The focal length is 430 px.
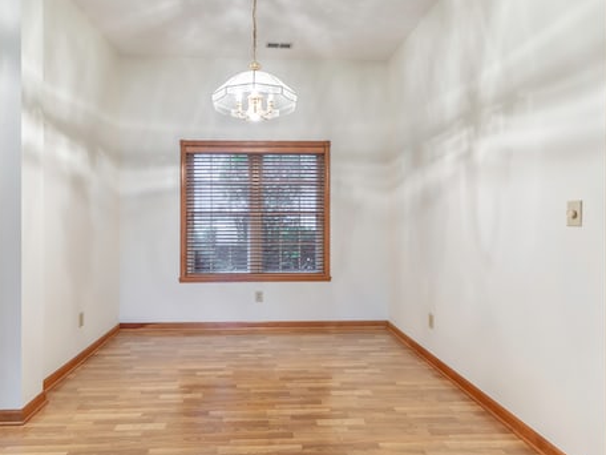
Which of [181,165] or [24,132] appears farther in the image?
[181,165]

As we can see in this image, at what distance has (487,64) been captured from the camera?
296cm

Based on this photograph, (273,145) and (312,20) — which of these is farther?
(273,145)

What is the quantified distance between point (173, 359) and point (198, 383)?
0.68m

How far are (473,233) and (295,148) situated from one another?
2.47 metres

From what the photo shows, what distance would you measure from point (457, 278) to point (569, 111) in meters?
1.54

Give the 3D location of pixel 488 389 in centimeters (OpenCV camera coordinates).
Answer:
(121, 107, 291)

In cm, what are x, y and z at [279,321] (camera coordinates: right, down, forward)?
(-28, 110, 497)

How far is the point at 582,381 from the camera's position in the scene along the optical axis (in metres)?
2.07

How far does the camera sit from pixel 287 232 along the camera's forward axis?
5052mm

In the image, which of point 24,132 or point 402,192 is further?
point 402,192

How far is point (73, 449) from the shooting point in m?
2.22

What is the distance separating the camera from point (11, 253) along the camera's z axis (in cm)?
250

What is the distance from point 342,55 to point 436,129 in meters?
1.74

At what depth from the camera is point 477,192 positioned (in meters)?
3.09

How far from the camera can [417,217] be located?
14.0 feet

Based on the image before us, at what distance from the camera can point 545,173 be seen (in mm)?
2356

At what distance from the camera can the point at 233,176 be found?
4.98m

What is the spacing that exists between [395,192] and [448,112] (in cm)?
149

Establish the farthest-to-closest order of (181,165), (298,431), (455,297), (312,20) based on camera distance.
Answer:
1. (181,165)
2. (312,20)
3. (455,297)
4. (298,431)

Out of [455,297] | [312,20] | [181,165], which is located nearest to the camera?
[455,297]

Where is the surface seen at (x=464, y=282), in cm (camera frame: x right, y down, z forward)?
(119, 41, 328)

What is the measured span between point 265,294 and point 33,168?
9.46ft
